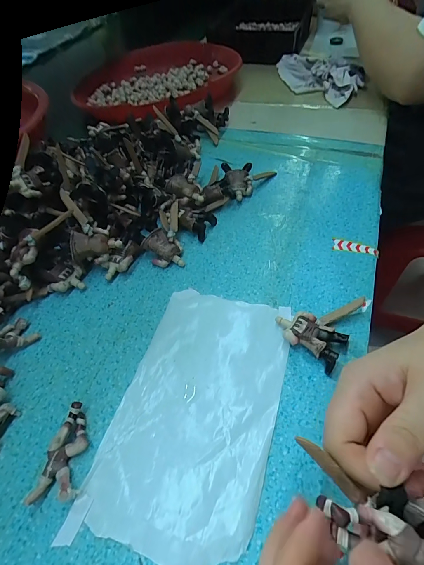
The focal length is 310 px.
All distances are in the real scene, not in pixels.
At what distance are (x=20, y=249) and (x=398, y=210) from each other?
66.1 cm

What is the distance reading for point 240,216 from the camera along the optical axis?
372 mm

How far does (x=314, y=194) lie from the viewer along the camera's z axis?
387mm

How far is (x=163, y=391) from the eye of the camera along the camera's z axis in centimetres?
25.4

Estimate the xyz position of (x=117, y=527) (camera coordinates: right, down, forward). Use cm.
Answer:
(-6.1, 15.9, 20.2)

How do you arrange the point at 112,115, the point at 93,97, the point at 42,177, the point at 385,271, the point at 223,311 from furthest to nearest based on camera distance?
the point at 385,271 > the point at 93,97 > the point at 112,115 > the point at 42,177 > the point at 223,311

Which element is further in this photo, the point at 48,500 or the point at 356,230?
the point at 356,230

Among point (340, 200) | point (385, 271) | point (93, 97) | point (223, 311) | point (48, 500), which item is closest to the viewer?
point (48, 500)

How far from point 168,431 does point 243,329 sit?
105 mm

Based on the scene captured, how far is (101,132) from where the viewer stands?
43.6 centimetres

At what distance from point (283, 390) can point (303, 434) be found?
34mm

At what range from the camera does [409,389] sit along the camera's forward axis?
0.16 meters

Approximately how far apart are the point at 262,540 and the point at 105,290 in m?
0.24

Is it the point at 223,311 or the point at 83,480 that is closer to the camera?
the point at 83,480

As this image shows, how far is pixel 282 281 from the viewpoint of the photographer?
1.034ft

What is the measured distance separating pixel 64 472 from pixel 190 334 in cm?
13.6

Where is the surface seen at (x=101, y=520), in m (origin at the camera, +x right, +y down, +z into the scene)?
(-0.073, 0.157, 0.205)

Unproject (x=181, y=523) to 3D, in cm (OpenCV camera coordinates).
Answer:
(-2.0, 15.5, 20.1)

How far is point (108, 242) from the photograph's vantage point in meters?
0.32

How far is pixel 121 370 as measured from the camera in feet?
0.88

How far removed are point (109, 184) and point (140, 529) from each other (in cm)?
31.0

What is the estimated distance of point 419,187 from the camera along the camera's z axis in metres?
0.60
